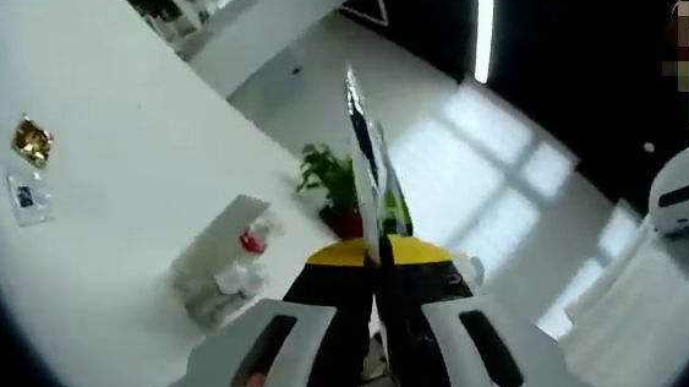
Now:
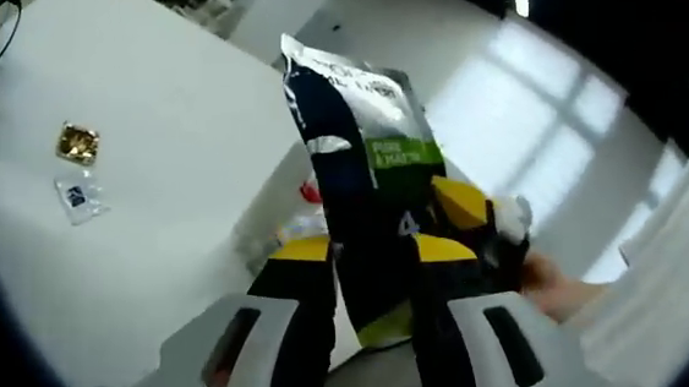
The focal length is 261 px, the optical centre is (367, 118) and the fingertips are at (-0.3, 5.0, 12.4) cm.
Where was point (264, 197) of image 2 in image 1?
[206, 239]
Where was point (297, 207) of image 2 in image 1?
[236, 254]
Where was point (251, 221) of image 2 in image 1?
[190, 260]
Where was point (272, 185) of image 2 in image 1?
[214, 229]
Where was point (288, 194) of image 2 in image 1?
[228, 240]
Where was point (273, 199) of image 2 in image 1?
[214, 242]
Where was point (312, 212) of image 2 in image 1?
[250, 261]
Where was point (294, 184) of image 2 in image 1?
[235, 232]
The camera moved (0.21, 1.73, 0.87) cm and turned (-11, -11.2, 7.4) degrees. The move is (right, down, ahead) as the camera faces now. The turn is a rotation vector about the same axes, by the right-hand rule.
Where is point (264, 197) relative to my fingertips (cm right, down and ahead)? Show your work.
Match in image 1: (206, 239)
Lens distortion: too large to triangulate
Estimated depth: about 26.2 cm
Right of the camera: about -11.3 cm
Down from the camera: about 8.7 cm
Offset = (right, down, depth) - fingertips = (-11.3, 8.7, 26.2) - (-0.3, 5.0, 12.4) = (-11.0, 3.7, 13.8) cm
Between the fingers? no
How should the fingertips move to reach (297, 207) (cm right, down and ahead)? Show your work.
Match in image 1: (236, 254)
Lens distortion: too large to triangulate
Estimated depth: about 30.0 cm
Right of the camera: about -8.6 cm
Down from the camera: about 11.0 cm
Offset = (right, down, depth) - fingertips = (-8.6, 11.0, 30.0) - (-0.3, 5.0, 12.4) = (-8.3, 6.0, 17.6) cm
Between the fingers? no
